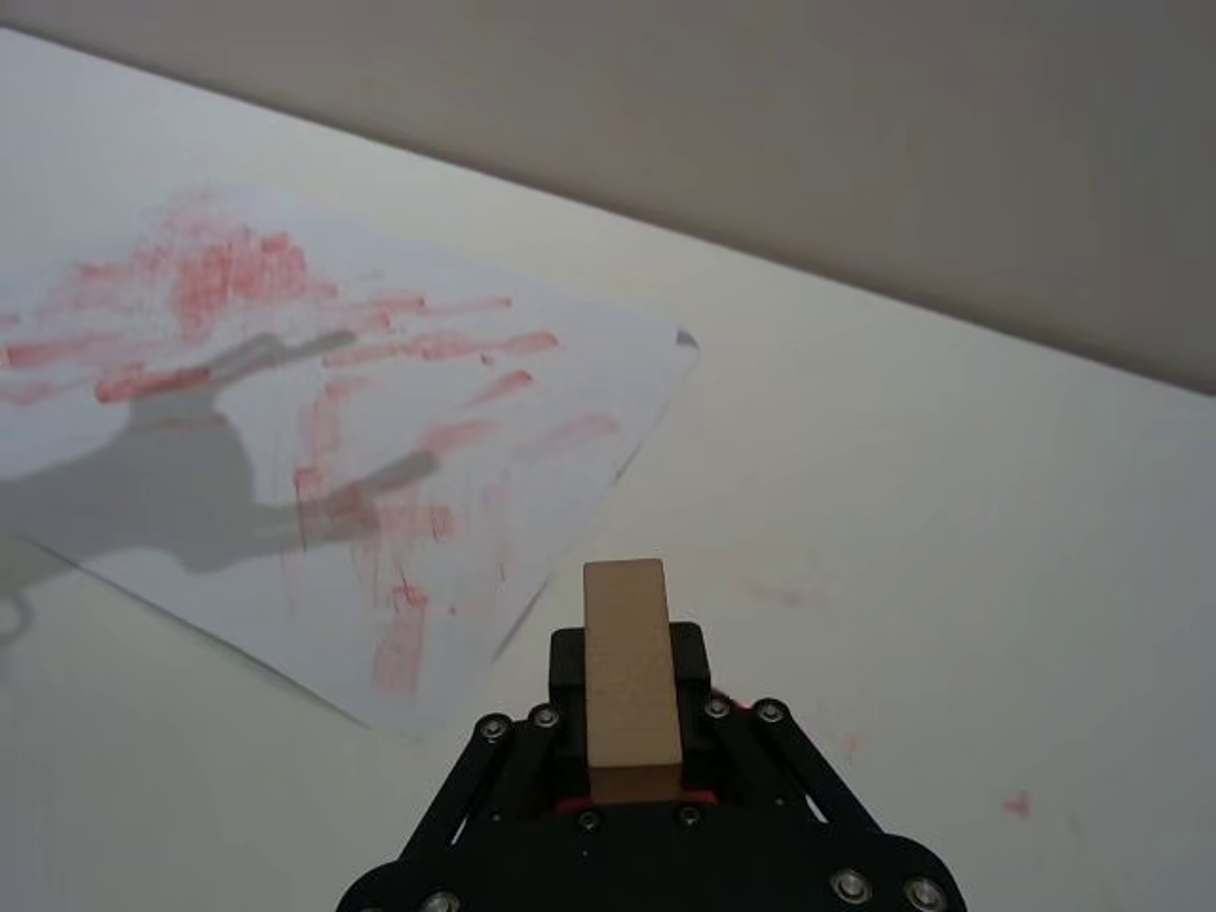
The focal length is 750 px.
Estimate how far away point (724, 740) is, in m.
0.139
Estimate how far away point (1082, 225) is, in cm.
30.7
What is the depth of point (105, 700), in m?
0.211
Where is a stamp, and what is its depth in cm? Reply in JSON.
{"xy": [626, 616], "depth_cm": 16.0}
